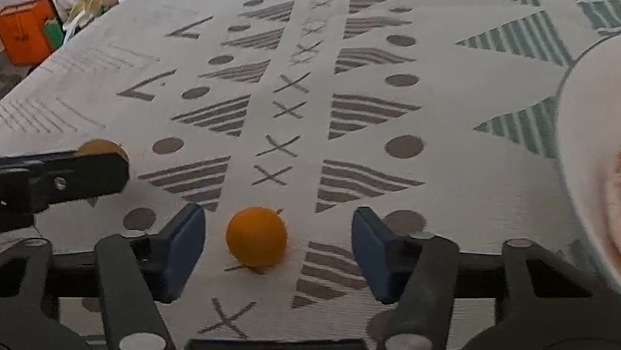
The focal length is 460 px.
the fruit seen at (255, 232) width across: 2.4 cm
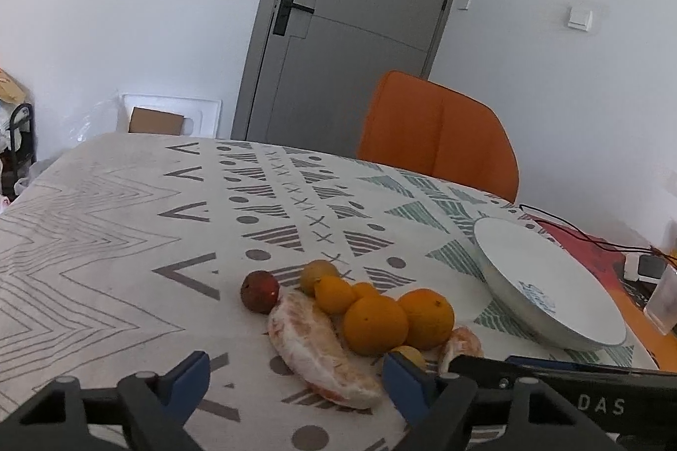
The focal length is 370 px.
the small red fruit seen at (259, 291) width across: 2.3 cm
